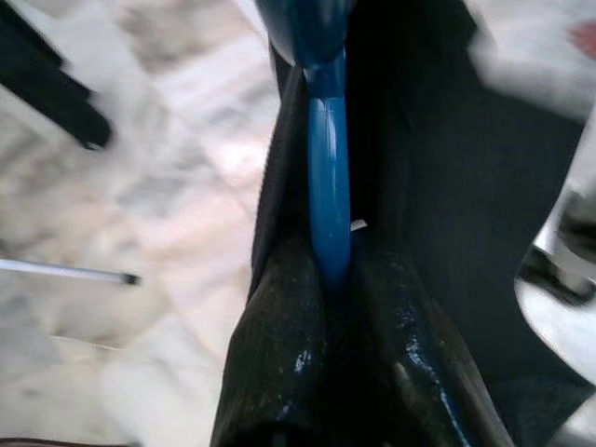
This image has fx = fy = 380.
- Find the depth of the surface at x=33, y=417. Measure in mm. Roughly is fine.
= 936
- What's the distance to the surface at x=338, y=110 from the camera position? Measure in mm. Roughly is fine.
= 77
- I need to know: is the surface at x=385, y=304 over 30mm from the camera?
= Yep
- Which is the far one, the surface at x=214, y=198 or the surface at x=267, y=281?
= surface at x=214, y=198
